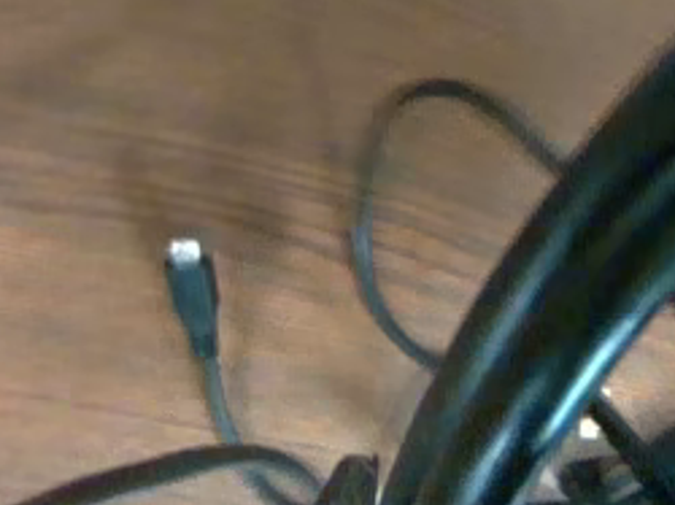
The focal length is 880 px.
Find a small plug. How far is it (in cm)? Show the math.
Position in the image: (190, 274)
Opposite edges: (181, 237), (212, 361)
Apparent size = sqrt((212 - 181)^2 + (361 - 237)^2) = 128 px
True size ≈ 4.6 cm
Distance = focal length * true size / apparent size = 880 * 4.6 / 128 = 31.6 cm
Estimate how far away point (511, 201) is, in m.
0.38
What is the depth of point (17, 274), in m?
0.30
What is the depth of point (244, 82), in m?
0.33
